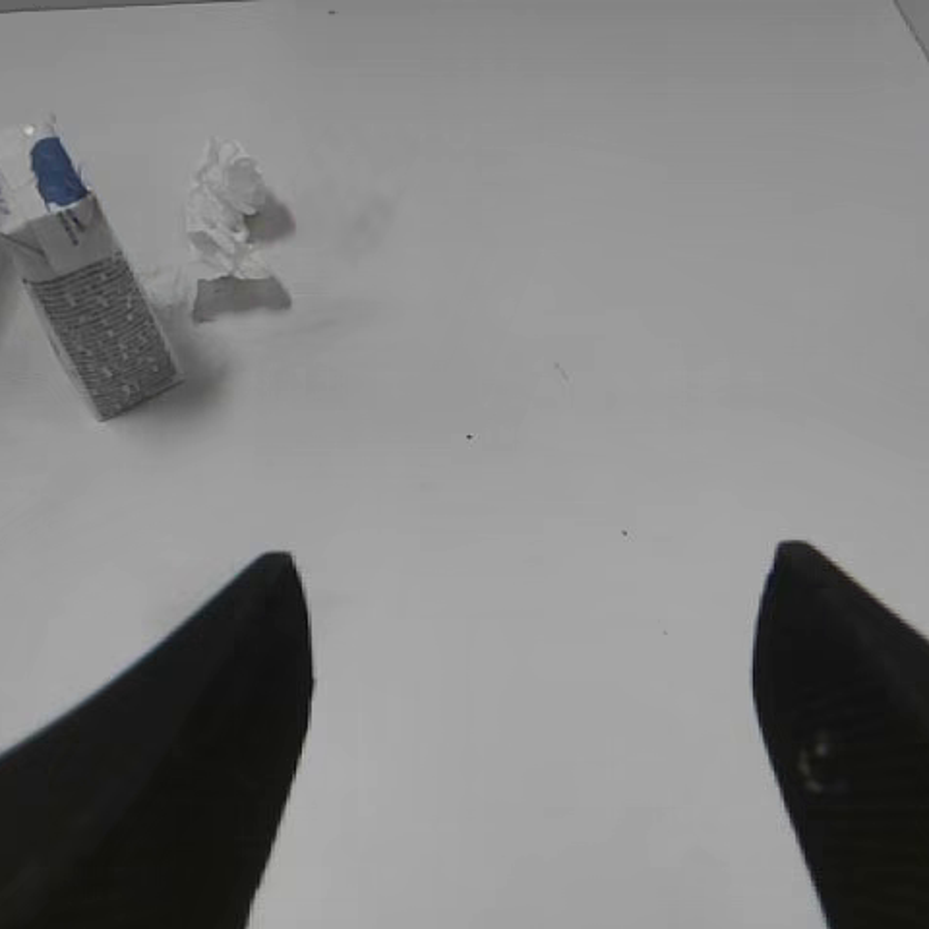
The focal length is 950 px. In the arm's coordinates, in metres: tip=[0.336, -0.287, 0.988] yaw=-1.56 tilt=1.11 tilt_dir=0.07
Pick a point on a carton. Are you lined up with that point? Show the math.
Carton: at (97, 310)
Going straight down, the gripper lands: below the picture
Gap right in the picture ≈ -0.184 m
Gap up in the picture ≈ 0.216 m
Picture right, in the arm's axes = (cos(yaw), sin(yaw)) = (cos(-1.56), sin(-1.56)) = (0.011, -1.000)
Picture up, in the arm's axes = (-sin(yaw), cos(yaw)) = (1.000, 0.011)
Move = gap right × picture right + gap up × picture up = -0.184 × (0.011, -1.000) + 0.216 × (1.000, 0.011) = (0.214, 0.186) m
Goal = tip + move = (0.336, -0.287) + (0.214, 0.186) = (0.550, -0.101) m
Length of the move = √(0.214² + 0.186²) = 0.284 m
Lined up (within 0.02 m)? 0.284 ≥ 0.02, so no
